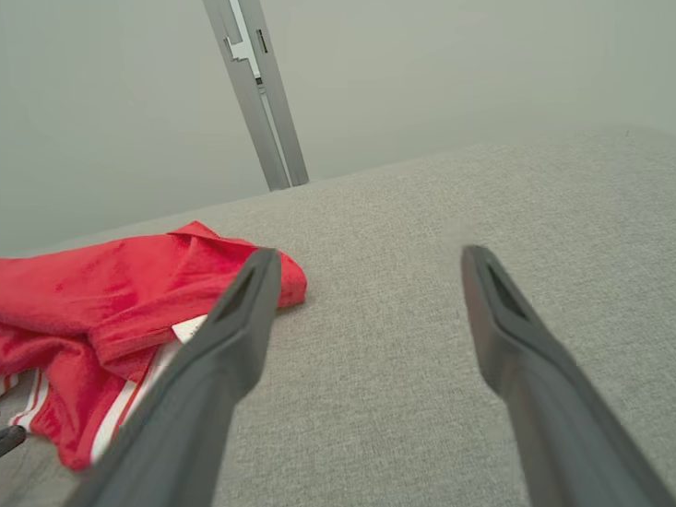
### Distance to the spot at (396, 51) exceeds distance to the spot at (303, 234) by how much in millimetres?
307 millimeters

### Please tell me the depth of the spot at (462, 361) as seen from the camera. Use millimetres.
248 millimeters

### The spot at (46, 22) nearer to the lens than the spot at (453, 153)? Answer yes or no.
no

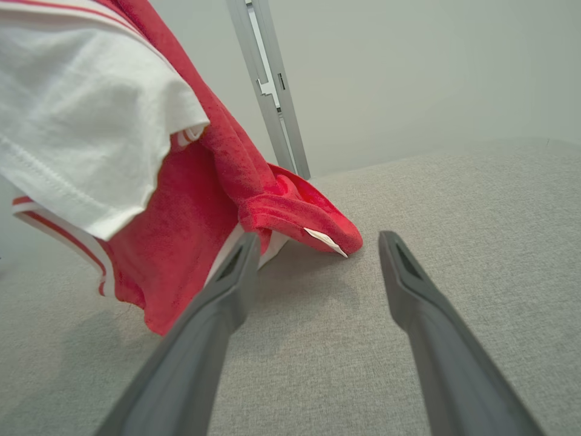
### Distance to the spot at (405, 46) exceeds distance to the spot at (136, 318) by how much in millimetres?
326 millimeters

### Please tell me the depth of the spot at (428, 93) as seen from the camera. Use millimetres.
665 millimeters

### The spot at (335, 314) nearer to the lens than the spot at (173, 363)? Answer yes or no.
no

